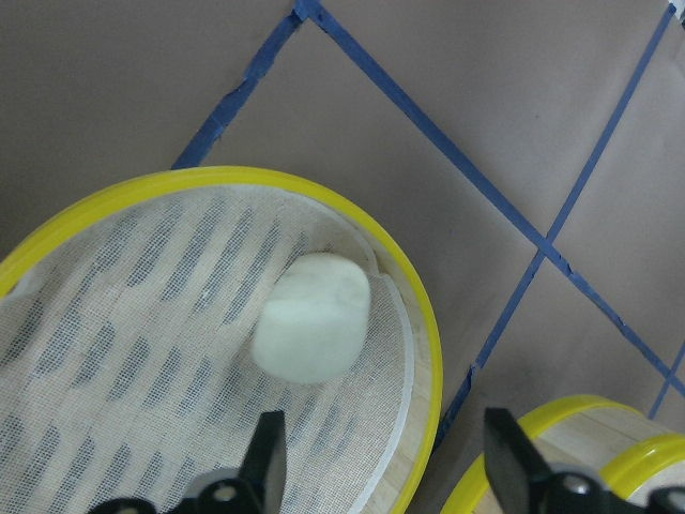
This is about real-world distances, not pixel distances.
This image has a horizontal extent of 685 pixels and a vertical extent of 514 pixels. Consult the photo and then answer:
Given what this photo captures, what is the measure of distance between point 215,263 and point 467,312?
7.51 inches

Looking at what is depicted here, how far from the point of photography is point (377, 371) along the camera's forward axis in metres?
0.27

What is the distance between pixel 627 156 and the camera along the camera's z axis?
40.6cm

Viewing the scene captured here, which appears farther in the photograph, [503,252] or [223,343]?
[503,252]

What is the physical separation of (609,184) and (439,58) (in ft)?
0.63

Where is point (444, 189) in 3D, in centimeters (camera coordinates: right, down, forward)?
(6.4, -4.5, 32.2)

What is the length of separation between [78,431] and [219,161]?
0.14m

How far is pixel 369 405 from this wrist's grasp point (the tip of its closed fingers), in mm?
109

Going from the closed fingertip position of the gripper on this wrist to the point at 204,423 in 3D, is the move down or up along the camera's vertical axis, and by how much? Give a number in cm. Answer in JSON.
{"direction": "down", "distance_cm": 2.1}

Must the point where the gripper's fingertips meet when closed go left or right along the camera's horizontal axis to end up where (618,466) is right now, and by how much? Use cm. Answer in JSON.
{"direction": "right", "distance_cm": 12.0}

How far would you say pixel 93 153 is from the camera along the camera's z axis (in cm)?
22.6

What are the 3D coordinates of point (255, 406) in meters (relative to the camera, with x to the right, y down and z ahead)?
(-0.045, 0.073, 0.246)

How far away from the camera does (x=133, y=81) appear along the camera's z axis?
0.23m

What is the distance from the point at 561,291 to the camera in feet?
1.28

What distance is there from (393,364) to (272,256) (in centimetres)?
8.9

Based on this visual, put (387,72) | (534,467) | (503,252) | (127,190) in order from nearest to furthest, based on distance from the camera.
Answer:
(534,467), (127,190), (387,72), (503,252)

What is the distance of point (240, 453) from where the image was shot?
24.3 cm

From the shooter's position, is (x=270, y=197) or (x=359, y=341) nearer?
(x=270, y=197)

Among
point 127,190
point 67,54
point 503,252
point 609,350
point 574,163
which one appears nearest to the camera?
point 127,190

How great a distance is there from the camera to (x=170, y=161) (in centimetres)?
24.1

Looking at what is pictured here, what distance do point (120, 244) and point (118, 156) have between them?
0.171 feet

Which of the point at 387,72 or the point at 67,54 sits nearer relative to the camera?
the point at 67,54

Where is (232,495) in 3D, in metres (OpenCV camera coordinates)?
(-0.026, 0.055, 0.116)

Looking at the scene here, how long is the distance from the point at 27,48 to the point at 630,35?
0.41 meters

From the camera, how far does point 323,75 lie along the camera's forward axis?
10.73 inches

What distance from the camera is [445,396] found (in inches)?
13.64

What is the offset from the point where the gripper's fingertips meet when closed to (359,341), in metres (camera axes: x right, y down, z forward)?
(-0.006, -0.018, 0.081)
